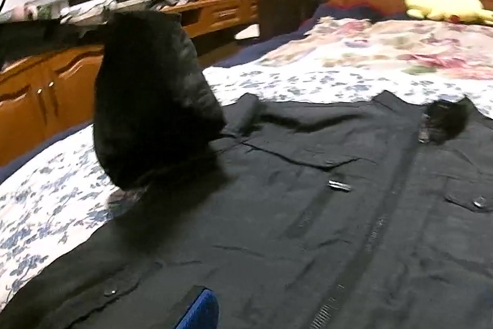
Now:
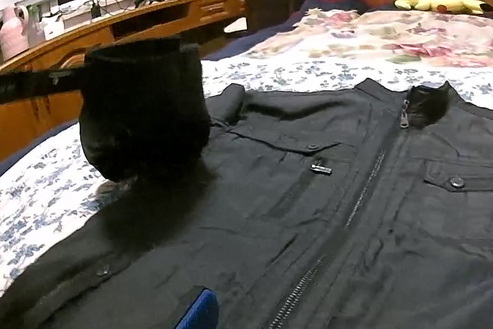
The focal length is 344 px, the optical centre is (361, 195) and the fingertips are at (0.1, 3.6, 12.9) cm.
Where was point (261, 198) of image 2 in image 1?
[279, 215]
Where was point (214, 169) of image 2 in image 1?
[229, 183]
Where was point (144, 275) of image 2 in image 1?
[155, 296]
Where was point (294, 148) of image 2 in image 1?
[311, 162]
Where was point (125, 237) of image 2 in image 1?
[134, 254]
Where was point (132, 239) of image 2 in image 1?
[141, 256]
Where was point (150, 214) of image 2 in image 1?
[162, 229]
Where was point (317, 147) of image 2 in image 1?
[336, 162]
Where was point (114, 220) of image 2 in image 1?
[123, 234]
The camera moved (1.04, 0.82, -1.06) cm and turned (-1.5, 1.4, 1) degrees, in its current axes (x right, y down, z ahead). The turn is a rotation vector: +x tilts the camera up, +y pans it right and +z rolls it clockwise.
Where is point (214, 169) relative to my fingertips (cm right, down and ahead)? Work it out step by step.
Match in image 1: (229, 183)
Lens distortion: too large to triangulate
Estimated depth ≈ 31.8 cm
Right of the camera ≈ -14.6 cm
Down from the camera ≈ -2.6 cm
From the fingertips = (right, down, depth) − fingertips = (-14.6, -2.6, 31.8) − (0.1, 3.6, 12.9) = (-14.7, -6.2, 18.9) cm
Would the fingertips close on that exact spot? no
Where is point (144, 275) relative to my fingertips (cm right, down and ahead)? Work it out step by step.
Match in image 1: (155, 296)
Lens distortion: too large to triangulate
Estimated depth ≈ 19.6 cm
Right of the camera ≈ -14.9 cm
Down from the camera ≈ 5.5 cm
From the fingertips = (right, down, depth) − fingertips = (-14.9, 5.5, 19.6) − (0.1, 3.6, 12.9) = (-15.0, 1.9, 6.7) cm
Would the fingertips close on that exact spot? no
